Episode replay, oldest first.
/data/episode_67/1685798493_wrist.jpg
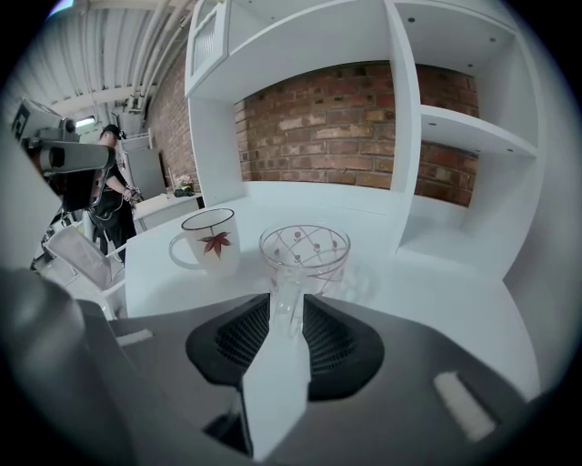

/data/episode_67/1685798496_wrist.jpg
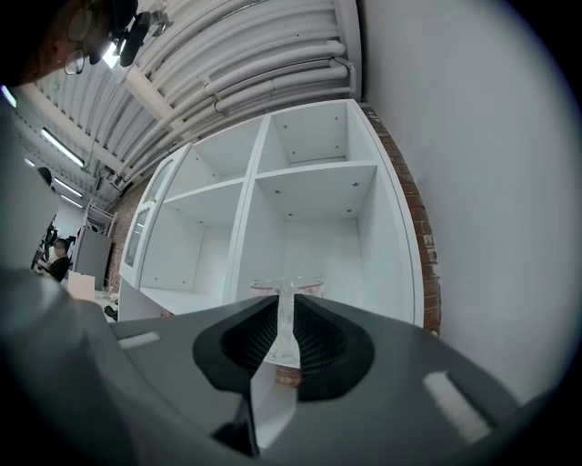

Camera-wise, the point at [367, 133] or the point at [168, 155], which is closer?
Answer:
The point at [367, 133]
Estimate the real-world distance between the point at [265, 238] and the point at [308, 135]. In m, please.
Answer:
0.43 m
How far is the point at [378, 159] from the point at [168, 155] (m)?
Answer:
2.01 m
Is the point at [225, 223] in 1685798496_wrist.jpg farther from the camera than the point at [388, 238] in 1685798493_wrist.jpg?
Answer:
Yes
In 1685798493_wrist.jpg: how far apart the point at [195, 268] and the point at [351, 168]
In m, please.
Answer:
0.57 m
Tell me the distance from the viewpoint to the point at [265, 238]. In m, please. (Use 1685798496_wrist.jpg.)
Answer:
0.34 m
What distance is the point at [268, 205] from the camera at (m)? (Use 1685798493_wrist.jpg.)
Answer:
0.56 m
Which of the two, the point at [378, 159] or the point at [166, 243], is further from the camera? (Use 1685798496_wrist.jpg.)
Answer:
The point at [166, 243]
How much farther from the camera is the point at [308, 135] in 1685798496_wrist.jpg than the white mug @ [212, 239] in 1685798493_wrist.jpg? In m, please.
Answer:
0.32 m
